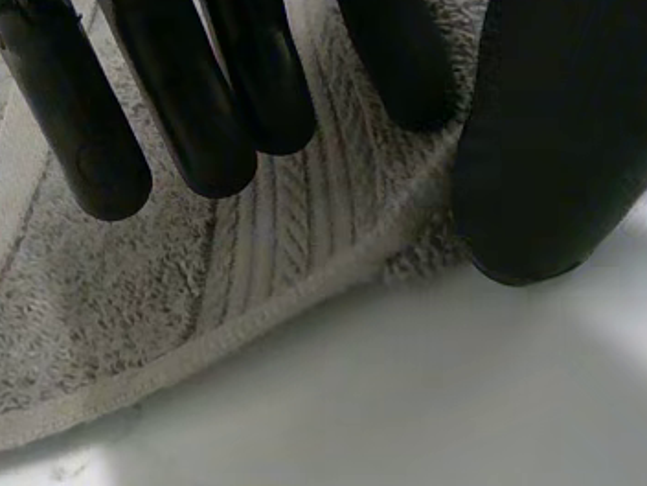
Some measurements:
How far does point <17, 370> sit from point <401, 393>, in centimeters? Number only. 7.1
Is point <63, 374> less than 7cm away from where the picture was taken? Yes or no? no
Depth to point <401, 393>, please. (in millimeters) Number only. 102
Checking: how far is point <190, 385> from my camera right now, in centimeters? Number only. 11.7
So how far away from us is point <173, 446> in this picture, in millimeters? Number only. 110
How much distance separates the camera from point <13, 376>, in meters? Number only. 0.130
